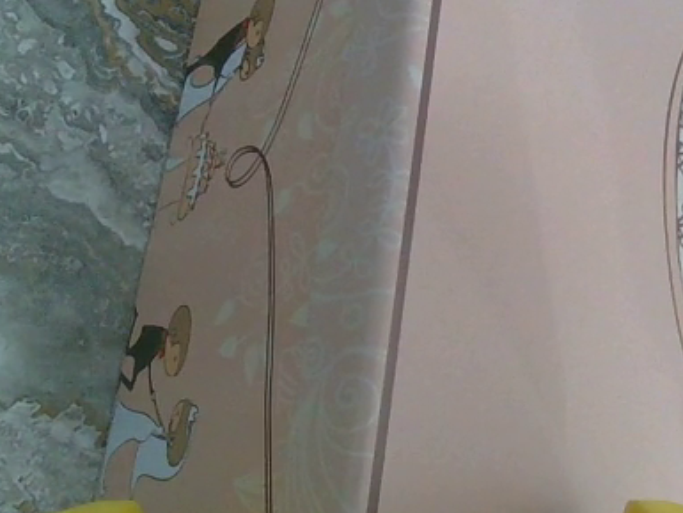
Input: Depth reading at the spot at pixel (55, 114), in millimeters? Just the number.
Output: 144
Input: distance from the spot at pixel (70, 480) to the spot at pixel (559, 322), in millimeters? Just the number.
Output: 99
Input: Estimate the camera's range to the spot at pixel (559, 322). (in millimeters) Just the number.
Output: 100
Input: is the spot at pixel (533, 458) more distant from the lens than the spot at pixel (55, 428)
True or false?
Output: False
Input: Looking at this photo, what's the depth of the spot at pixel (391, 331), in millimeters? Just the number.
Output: 81
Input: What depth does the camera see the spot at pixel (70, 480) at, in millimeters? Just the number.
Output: 137
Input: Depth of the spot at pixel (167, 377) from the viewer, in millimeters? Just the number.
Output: 124
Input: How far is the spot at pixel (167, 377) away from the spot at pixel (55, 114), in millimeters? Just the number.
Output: 61
